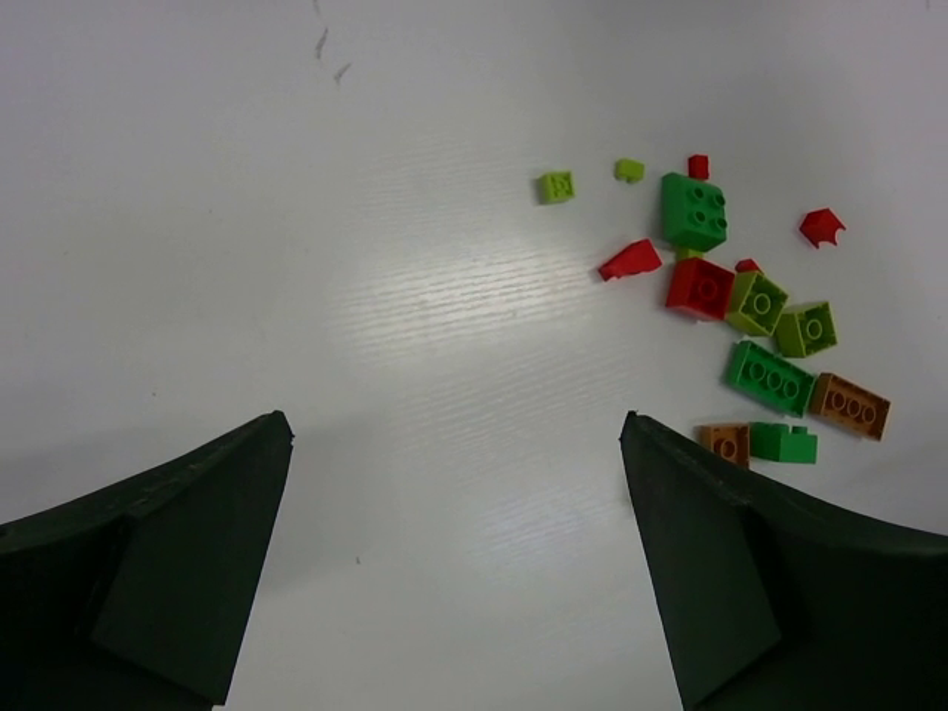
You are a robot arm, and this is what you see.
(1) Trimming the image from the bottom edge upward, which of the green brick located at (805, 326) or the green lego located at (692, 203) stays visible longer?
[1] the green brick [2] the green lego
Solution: 2
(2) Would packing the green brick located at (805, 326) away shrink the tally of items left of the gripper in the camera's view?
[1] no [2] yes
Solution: 1
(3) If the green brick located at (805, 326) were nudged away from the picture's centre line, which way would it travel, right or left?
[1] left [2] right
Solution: 2
